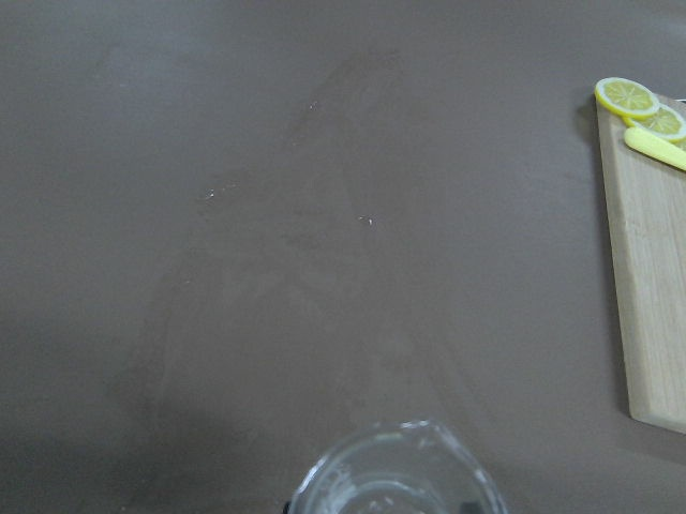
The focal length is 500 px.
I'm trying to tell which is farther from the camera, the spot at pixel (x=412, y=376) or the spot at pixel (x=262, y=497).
spot at pixel (x=412, y=376)

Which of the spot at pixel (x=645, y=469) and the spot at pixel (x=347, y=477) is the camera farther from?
spot at pixel (x=645, y=469)

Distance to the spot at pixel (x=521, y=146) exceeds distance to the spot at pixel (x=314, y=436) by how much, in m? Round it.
0.16

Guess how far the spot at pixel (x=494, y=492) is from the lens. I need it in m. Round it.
0.27

